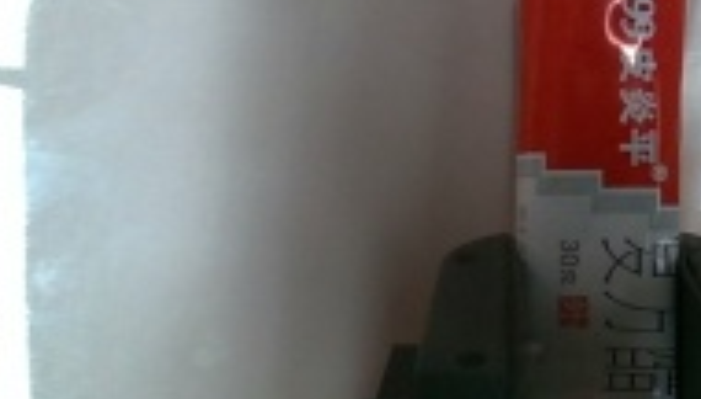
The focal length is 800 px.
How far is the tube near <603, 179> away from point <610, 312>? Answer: 1.6 cm
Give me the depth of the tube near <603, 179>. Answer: 9.0 cm
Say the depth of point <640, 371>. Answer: 8.9 cm
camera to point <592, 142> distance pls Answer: 9.0 cm
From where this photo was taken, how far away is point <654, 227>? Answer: 8.9 cm
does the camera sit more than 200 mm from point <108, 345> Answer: no
